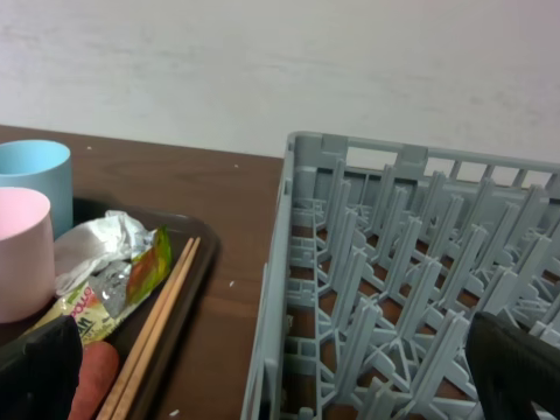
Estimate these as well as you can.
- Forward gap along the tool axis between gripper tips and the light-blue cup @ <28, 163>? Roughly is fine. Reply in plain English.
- About 27 centimetres.
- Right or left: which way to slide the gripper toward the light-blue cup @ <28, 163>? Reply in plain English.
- It's left for the light-blue cup @ <28, 163>.
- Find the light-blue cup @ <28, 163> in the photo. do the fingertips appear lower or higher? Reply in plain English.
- In the photo, the fingertips appear lower than the light-blue cup @ <28, 163>.
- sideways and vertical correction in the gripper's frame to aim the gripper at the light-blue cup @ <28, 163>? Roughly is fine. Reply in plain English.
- Go 24 centimetres to the left and 4 centimetres down.
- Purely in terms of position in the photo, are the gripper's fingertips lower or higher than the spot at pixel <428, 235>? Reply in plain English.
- The gripper's fingertips are lower in the photo.
